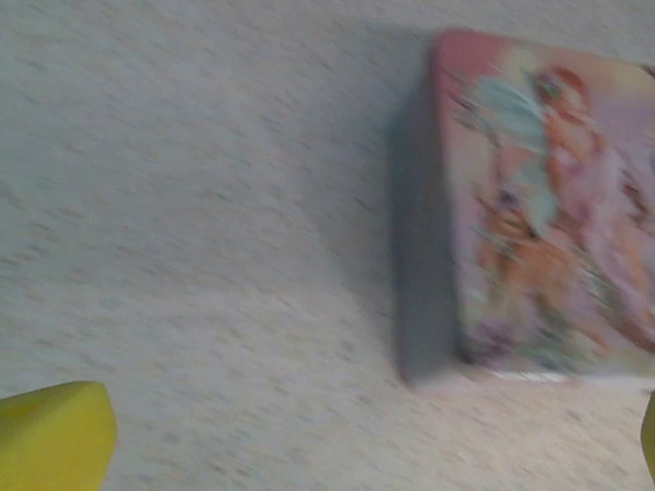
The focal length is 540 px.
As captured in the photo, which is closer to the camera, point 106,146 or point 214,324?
point 214,324

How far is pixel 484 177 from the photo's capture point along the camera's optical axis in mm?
240

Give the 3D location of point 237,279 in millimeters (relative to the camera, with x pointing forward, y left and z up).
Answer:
(290, 47, -18)

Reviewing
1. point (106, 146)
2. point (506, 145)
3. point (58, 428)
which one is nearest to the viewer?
point (58, 428)

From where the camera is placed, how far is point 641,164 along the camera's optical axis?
0.265 meters

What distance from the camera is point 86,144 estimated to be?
299 mm

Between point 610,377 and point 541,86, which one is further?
point 541,86

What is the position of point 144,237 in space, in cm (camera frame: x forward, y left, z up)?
(28.8, 9.5, 0.4)

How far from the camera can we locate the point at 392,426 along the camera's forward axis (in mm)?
278

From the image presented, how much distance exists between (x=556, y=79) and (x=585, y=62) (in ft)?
0.086

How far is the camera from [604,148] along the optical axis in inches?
10.34

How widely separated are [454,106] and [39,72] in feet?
0.762

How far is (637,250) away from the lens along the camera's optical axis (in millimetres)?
244

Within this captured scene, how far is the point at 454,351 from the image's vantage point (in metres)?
0.215

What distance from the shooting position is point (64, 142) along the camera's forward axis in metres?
0.297

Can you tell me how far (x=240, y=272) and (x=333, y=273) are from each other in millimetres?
50

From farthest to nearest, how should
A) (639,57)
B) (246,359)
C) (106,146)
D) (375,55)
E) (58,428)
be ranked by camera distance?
(639,57) → (375,55) → (106,146) → (246,359) → (58,428)

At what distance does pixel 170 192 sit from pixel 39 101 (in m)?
0.089

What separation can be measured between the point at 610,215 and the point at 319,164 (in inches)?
6.45

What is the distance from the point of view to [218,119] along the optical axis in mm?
321

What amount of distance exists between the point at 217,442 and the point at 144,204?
127 mm

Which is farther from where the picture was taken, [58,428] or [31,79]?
[31,79]

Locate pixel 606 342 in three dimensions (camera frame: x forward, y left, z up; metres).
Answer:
(0.222, -0.119, -0.042)
